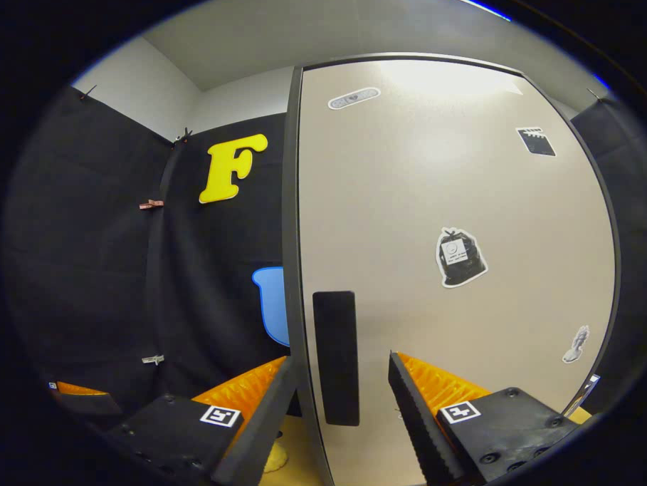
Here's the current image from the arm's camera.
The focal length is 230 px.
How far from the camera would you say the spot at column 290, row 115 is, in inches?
9.6 inches
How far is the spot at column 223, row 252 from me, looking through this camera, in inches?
31.9 inches
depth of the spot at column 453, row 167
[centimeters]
17.7 centimeters
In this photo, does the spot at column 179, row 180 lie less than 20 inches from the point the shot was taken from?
no
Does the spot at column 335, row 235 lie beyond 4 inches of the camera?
yes
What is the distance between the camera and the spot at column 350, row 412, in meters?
0.159 meters
